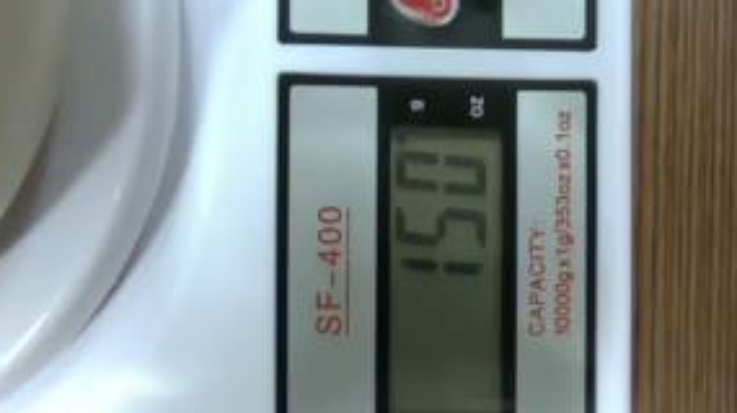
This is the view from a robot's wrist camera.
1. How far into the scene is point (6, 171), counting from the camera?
About 112 mm from the camera.
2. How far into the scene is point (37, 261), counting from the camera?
About 145 mm from the camera.
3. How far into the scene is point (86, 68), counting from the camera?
About 145 mm from the camera.
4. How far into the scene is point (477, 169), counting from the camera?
About 149 mm from the camera.
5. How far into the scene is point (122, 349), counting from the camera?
About 152 mm from the camera.
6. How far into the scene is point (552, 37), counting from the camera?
About 150 mm from the camera.
